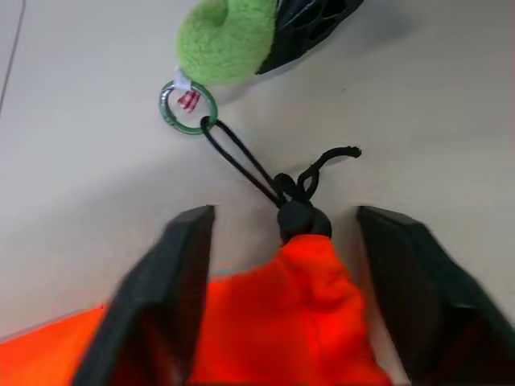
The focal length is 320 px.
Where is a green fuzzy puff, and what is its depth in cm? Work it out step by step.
Pixel: (226, 35)
Edges: (177, 42), (272, 42)
Apparent size = 272 - 177 = 95 px
Actual size ≈ 3.2 cm
Distance = focal length * actual size / apparent size = 320 * 3.2 / 95 = 10.8 cm
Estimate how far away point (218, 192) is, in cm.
11.7
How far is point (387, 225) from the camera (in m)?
0.085
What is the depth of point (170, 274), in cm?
6.6
